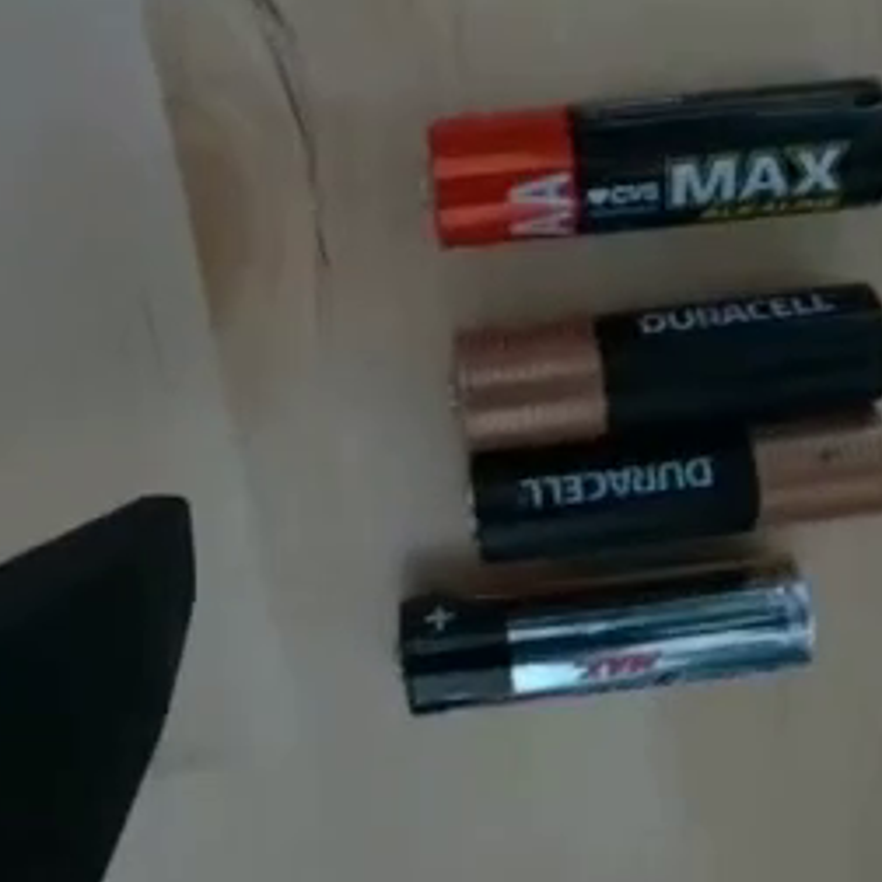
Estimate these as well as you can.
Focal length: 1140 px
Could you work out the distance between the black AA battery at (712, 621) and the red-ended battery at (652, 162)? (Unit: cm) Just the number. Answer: 6
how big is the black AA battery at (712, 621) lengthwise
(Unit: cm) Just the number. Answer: 5
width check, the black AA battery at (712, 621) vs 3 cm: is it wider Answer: nope
